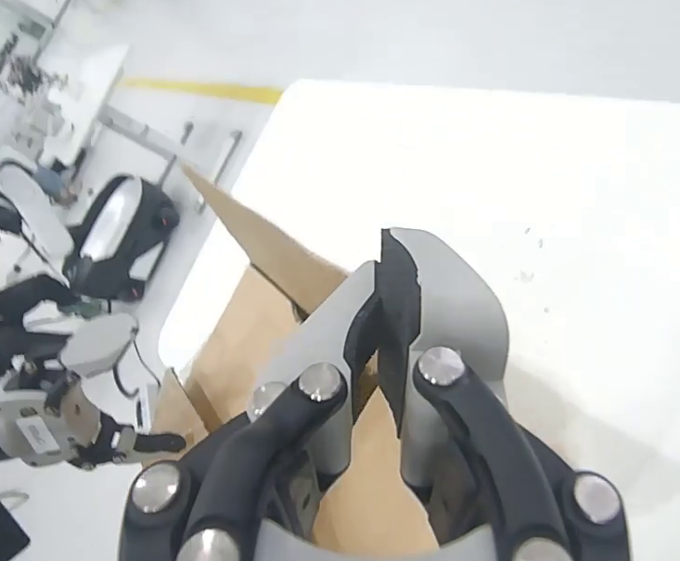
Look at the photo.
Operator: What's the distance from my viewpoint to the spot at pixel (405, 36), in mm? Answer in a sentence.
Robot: I'd say 1665 mm.
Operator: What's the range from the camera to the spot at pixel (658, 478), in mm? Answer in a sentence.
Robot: The depth is 287 mm.
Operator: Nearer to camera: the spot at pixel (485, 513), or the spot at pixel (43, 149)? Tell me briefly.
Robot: The spot at pixel (485, 513), it seems.
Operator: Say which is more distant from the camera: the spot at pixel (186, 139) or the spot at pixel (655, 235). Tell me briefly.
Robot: Looks like the spot at pixel (186, 139).
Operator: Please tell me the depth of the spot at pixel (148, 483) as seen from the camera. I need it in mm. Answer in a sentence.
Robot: It's roughly 74 mm from the lens.
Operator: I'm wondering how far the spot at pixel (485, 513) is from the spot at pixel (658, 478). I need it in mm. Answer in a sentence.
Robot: I get 316 mm.
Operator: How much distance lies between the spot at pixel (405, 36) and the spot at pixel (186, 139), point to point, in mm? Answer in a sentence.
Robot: I get 1661 mm.
